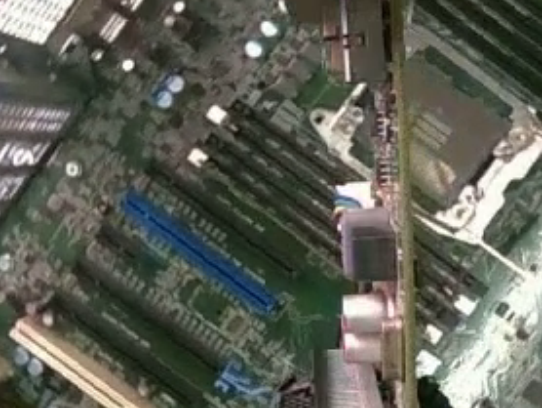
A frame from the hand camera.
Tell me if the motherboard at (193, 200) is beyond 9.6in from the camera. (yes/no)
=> yes
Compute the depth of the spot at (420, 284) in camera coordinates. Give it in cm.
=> Estimated at 37.3cm.
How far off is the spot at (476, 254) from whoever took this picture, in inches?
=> It's 14.6in away.
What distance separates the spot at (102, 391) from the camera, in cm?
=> 38.2cm from the camera.
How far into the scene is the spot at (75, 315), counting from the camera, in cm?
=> Approximately 38.7cm.
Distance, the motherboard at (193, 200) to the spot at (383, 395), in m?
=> I'd say 0.249m.
